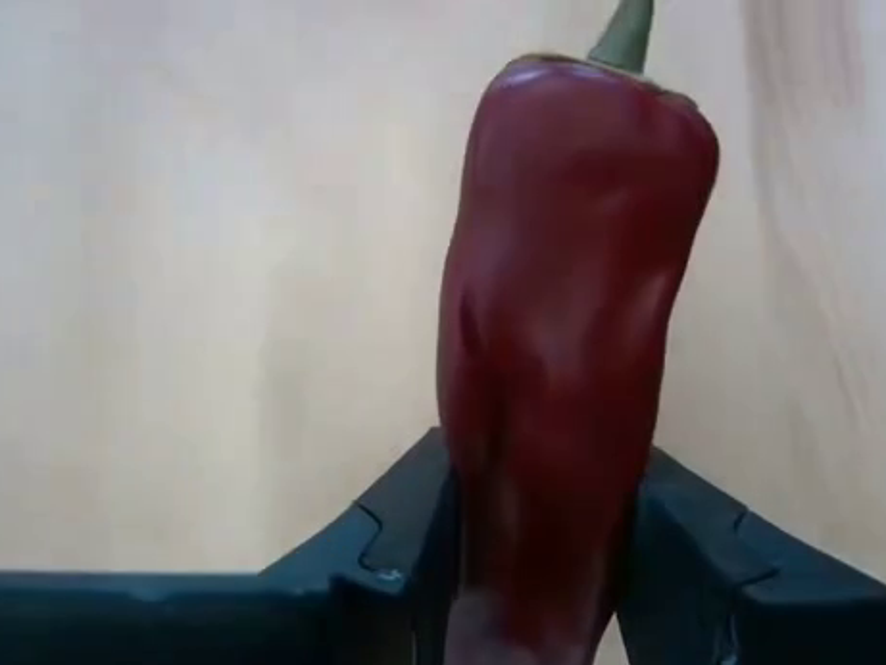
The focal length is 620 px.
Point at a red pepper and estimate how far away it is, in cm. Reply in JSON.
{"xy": [592, 147], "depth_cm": 7.4}
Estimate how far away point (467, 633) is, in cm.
9.1
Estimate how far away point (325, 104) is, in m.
0.183
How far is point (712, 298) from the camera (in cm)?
17.7
